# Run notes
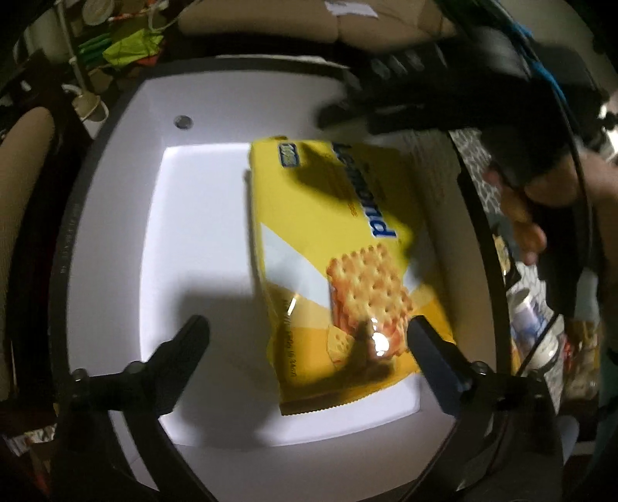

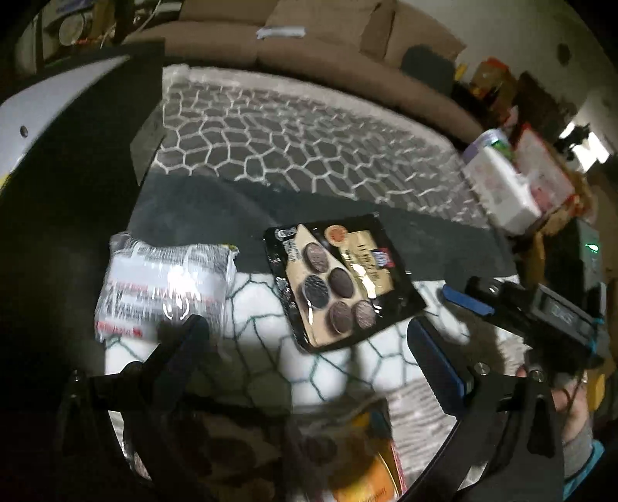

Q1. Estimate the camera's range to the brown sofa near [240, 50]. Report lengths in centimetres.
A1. 63.1

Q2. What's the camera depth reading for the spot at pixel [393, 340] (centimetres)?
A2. 17.7

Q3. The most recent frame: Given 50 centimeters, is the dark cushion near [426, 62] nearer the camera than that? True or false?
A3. false

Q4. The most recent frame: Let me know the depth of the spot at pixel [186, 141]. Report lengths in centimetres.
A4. 22.2

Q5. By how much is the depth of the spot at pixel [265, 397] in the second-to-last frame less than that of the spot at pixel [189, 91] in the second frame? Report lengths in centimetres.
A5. 10.2

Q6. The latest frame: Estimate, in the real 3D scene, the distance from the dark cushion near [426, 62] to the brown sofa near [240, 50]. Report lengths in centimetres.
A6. 109.4

